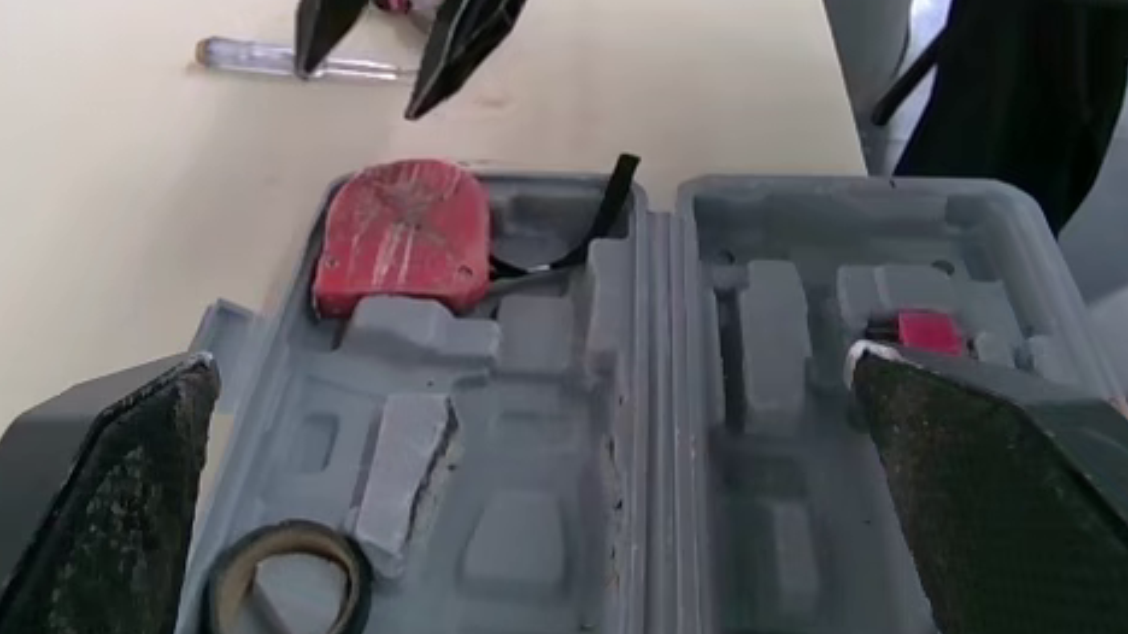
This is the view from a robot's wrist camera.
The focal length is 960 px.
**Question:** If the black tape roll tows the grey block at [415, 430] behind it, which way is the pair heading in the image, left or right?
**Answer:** left

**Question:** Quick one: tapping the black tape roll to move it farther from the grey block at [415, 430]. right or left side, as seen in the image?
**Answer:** right

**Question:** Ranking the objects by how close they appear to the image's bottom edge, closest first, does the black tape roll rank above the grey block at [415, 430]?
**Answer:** yes

